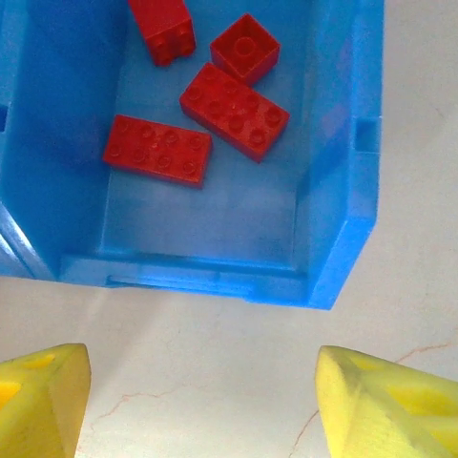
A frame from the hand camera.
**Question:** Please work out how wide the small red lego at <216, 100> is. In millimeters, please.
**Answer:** 33

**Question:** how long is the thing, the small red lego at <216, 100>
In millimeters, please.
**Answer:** 62

